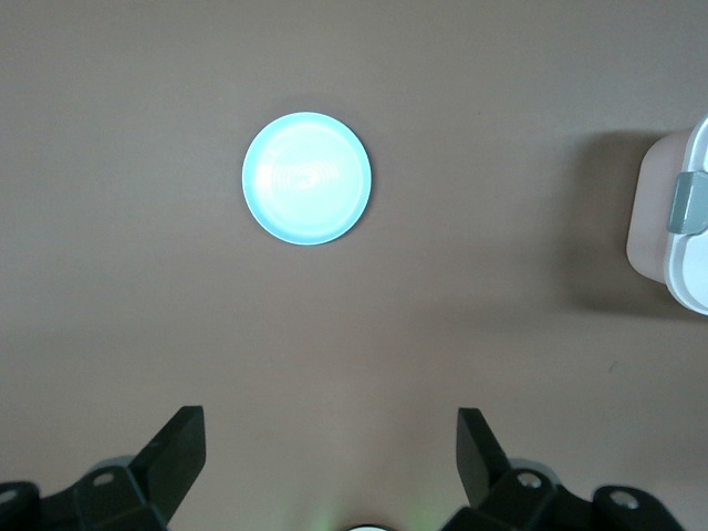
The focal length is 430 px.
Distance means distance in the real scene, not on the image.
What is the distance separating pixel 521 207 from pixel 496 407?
0.306 meters

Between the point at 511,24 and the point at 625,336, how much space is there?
472mm

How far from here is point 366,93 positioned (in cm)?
60.1

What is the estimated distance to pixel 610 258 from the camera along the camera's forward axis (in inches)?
24.07

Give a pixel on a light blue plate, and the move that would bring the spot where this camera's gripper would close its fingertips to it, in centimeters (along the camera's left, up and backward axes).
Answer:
(306, 178), offset (6.3, 19.4, -45.5)

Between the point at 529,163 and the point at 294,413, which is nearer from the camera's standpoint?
the point at 529,163

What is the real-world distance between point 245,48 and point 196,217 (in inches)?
9.97

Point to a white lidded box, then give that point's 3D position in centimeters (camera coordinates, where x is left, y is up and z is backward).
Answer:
[675,222], at (-34.0, 5.1, -45.5)

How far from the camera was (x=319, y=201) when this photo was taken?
0.623m

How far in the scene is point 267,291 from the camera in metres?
0.657

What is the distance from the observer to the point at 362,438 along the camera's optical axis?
68.4cm

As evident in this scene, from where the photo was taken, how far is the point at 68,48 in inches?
24.48

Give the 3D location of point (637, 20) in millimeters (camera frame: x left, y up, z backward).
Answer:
(-369, 329, -561)

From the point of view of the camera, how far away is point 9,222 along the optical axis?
0.670m

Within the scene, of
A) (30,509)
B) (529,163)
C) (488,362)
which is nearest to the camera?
(30,509)

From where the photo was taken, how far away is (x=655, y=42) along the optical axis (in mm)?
564

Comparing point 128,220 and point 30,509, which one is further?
point 128,220

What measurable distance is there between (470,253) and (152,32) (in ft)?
1.834

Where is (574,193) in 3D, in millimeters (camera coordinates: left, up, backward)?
(-306, 109, -601)
